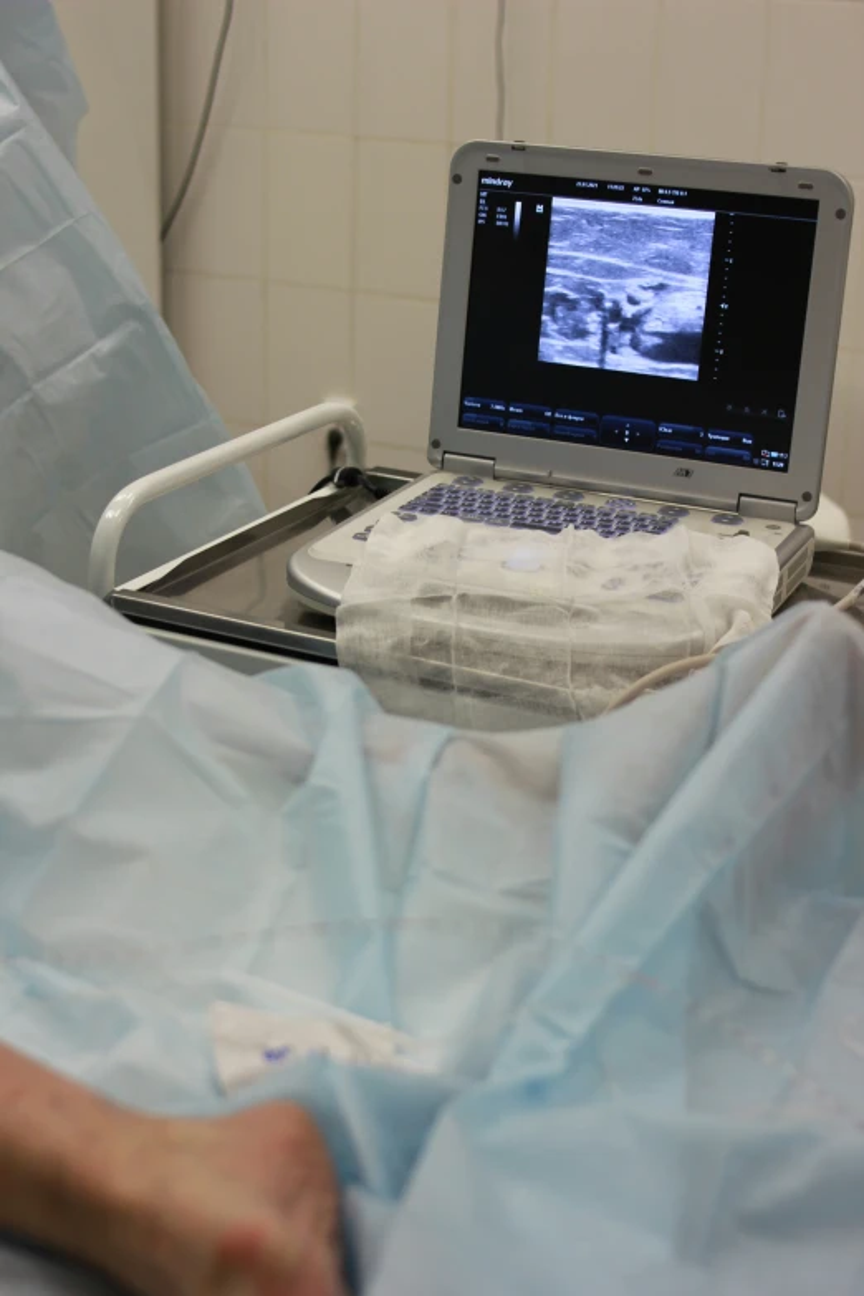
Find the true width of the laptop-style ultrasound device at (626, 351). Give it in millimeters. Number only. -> 423
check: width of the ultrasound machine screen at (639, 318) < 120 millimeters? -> no
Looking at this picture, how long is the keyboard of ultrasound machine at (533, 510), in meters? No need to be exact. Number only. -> 0.31
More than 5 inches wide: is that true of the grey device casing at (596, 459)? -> yes
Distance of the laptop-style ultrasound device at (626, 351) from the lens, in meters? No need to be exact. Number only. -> 1.79
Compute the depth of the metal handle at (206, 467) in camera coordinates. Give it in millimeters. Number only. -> 1834
